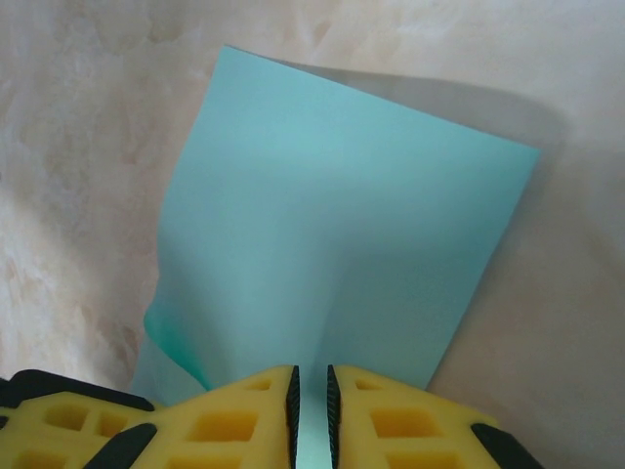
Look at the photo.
Query: What distance is the surface at (478, 345) from the camera at?
Result: 7.6 centimetres
Query: Which one is more in the foreground, the surface at (514, 423) or the surface at (79, 362)?
Result: The surface at (514, 423)
Query: Please report the distance between the lens and the surface at (329, 217).
Result: 9.4 centimetres
Query: Which is farther from the spot the photo was taken from, the surface at (152, 232) or the surface at (399, 138)?
Result: The surface at (152, 232)
Query: Camera-to-surface at (276, 29) range?
Result: 10.2 centimetres
Query: The surface at (329, 217) from the surface at (399, 138), distance?
Result: 2.5 centimetres
